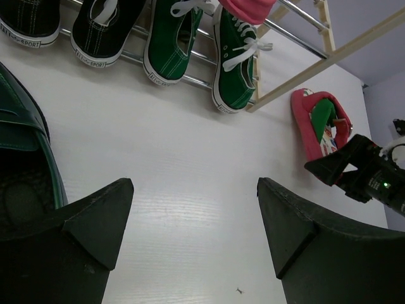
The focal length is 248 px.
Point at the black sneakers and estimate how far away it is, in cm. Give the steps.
Location: (94, 35)
Opposite edges: (78, 13), (127, 37)
Size in pixels = √((127 − 78)² + (37 − 13)²) = 55 px
True size ≈ 6.7 cm
Distance from the camera = focal length × true size / size in pixels = 248 × 6.7 / 55 = 30.2 cm
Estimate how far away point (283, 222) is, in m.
0.11
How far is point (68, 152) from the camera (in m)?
0.32
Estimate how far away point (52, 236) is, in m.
0.07
